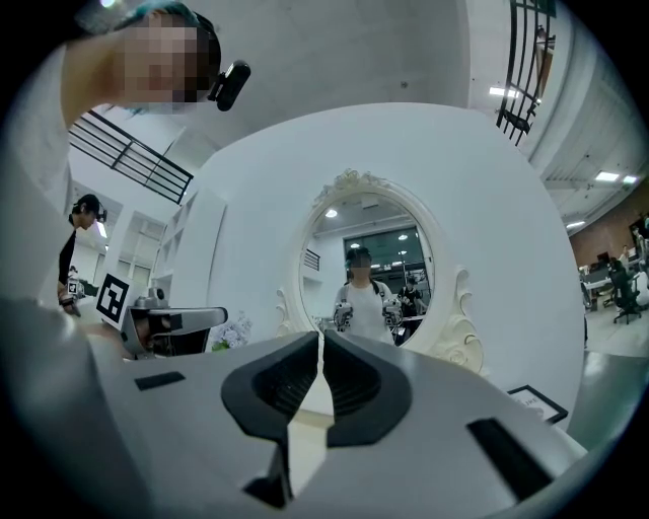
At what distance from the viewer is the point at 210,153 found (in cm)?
320.3

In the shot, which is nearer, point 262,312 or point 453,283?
point 453,283

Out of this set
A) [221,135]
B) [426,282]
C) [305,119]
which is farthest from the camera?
[221,135]

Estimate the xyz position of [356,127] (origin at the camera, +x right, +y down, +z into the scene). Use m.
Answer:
(0.167, -0.732, 0.709)

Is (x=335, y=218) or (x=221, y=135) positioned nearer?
(x=335, y=218)

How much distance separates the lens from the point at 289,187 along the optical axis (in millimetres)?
760

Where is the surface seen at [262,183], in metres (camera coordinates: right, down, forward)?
(-0.420, -0.473, 0.900)

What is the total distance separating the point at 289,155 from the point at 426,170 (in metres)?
0.809

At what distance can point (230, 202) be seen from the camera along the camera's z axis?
1.043 m

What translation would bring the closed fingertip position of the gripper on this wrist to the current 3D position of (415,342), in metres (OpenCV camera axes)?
(0.236, 0.169, 0.230)

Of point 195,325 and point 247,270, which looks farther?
point 247,270

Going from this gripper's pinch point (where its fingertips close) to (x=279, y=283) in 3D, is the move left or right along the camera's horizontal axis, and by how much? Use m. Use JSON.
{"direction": "left", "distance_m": 0.183}

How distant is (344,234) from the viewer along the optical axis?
58.2 cm

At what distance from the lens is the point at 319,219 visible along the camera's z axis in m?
0.615

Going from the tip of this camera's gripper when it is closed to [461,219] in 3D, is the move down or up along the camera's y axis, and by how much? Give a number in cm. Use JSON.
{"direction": "up", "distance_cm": 16.8}

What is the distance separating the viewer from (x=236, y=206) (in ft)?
3.179

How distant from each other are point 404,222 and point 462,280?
0.857 ft

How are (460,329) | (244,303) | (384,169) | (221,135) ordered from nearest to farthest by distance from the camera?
(460,329) < (384,169) < (244,303) < (221,135)

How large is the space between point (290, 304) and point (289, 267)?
0.471 feet

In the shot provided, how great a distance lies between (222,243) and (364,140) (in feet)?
3.435

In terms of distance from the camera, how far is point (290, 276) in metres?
0.561

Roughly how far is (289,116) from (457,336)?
4.907 metres

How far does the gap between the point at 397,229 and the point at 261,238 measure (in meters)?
0.615

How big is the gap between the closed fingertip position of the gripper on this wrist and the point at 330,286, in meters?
0.446

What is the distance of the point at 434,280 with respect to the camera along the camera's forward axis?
1.280 ft

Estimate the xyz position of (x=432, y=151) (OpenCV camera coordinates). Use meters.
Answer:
(0.433, -0.432, 0.483)

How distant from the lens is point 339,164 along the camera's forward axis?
655 millimetres
